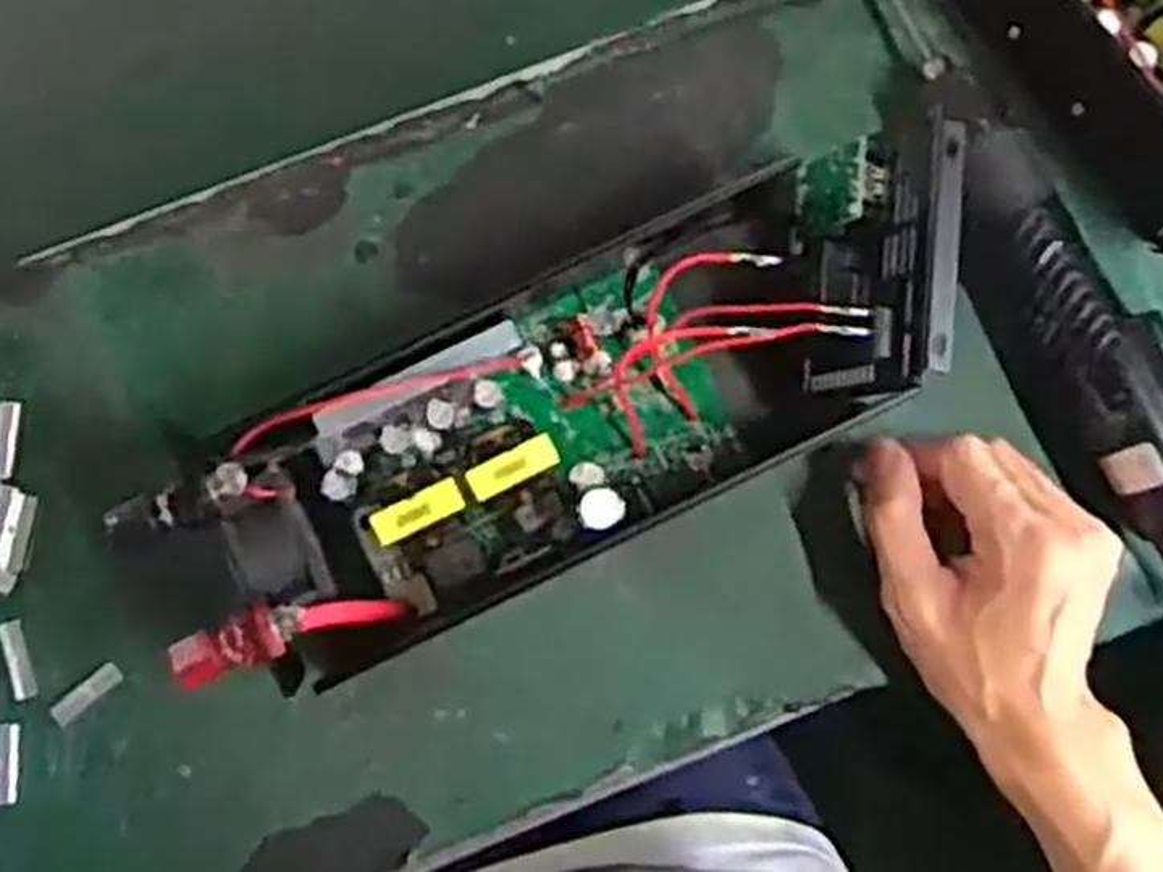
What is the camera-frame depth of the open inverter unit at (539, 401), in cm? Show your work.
Opposite edges: (167, 652), (959, 248)
Physical size parallel to the image plane ~ 32.8 cm
Size in pixels = sqrt((959 - 167)**2 + (652 - 248)**2) = 889 px
Focal length ~ 1190 px
Distance = focal length * physical size / size in pixels = 1190 * 32.8 / 889 = 43.9 cm
